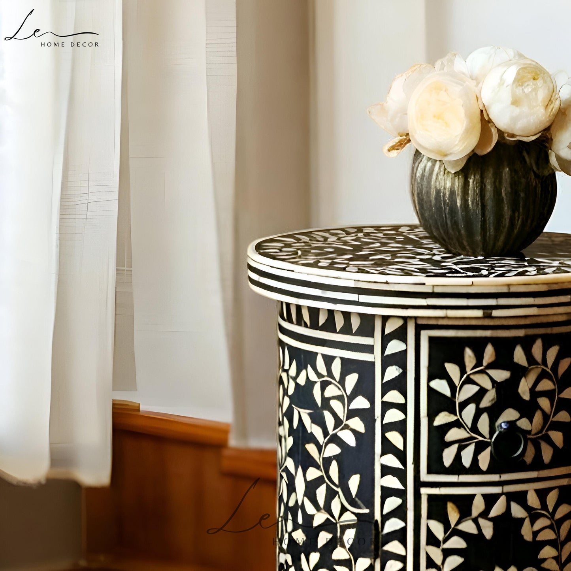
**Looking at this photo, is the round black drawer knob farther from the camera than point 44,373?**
no

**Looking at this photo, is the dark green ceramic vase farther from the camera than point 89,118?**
no

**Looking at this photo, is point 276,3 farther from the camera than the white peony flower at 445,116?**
yes

